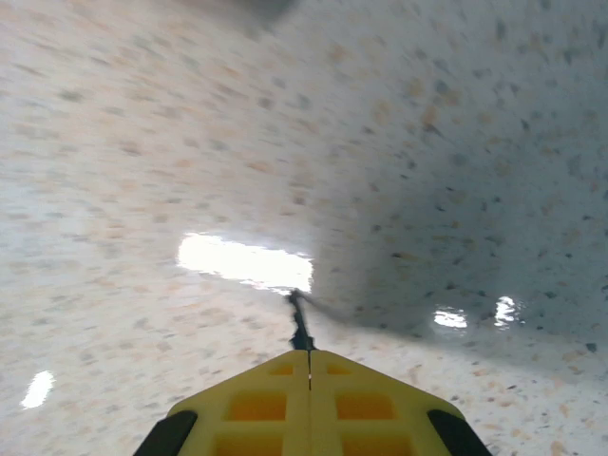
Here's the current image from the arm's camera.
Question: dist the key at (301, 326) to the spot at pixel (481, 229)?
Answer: around 58mm

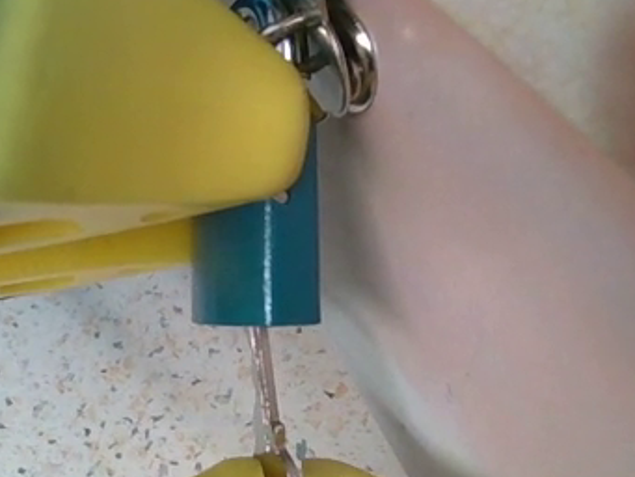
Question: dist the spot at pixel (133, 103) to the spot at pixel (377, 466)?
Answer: around 135mm

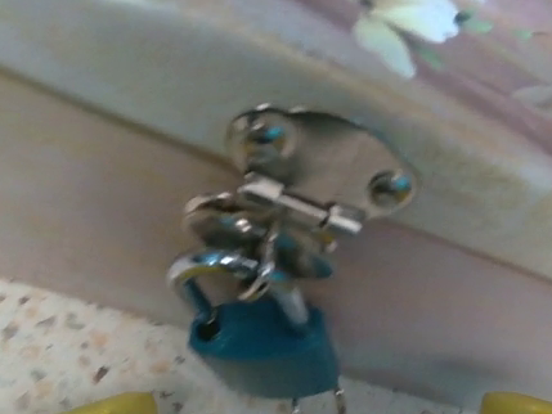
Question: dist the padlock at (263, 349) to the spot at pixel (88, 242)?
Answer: around 36mm

